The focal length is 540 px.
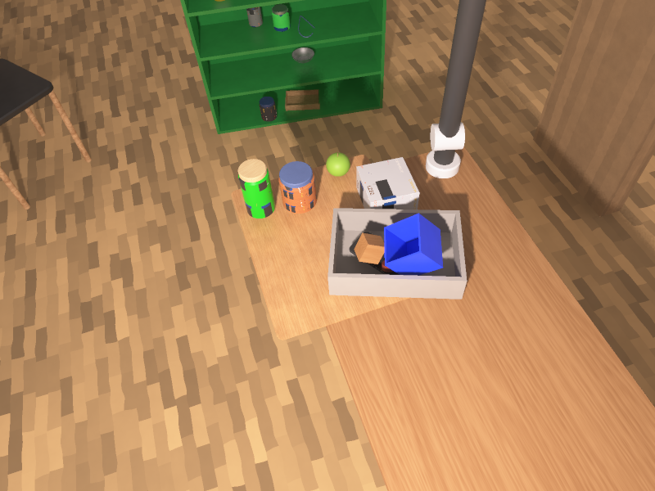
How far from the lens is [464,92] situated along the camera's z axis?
1.231m

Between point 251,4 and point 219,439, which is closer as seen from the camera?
point 219,439

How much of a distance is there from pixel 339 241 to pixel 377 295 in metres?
0.180

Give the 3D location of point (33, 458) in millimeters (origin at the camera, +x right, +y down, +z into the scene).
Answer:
(-1016, 738, 1853)

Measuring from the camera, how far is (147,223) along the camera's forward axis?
97.53 inches

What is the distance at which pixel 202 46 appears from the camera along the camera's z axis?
8.303ft

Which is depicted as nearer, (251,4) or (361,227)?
(361,227)

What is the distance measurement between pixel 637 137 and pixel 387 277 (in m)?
1.428

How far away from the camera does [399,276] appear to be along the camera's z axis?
3.823 ft

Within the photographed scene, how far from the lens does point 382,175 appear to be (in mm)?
1344

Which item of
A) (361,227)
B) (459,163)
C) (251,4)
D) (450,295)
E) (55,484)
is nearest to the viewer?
(450,295)

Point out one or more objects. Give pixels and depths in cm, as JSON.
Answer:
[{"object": "jar", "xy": [297, 187], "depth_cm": 130.8}, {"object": "bin", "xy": [408, 244], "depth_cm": 125.6}, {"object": "box", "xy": [387, 186], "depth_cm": 132.1}]

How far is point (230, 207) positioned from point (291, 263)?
1291 millimetres

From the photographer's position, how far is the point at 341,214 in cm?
129.6

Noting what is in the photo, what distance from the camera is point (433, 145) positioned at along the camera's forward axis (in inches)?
53.99

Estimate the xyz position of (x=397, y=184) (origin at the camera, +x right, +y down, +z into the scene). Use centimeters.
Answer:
(17.3, -15.1, 132.3)

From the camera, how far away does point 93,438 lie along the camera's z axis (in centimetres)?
188.5

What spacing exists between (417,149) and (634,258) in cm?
108.5
